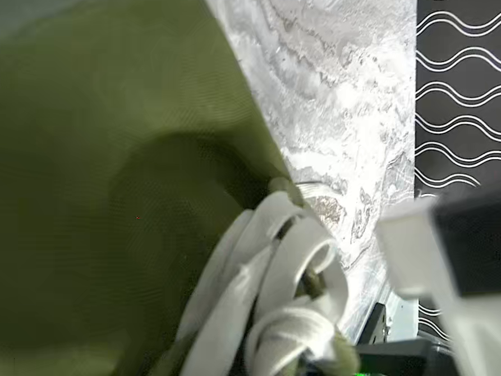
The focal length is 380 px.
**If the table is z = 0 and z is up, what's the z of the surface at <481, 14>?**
Relative to the table, the height of the surface at <481, 14> is 57 mm.

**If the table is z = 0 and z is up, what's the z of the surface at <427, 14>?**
The surface at <427, 14> is 0 mm above the table.

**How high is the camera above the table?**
The lens's height over the table is 111 mm.

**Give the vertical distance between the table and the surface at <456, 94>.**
Measured up from the table, the surface at <456, 94> is at 37 mm.

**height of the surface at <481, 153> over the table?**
Relative to the table, the height of the surface at <481, 153> is 72 mm.

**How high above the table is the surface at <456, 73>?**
Relative to the table, the height of the surface at <456, 73> is 35 mm.

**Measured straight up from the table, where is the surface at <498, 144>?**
The surface at <498, 144> is 89 mm above the table.

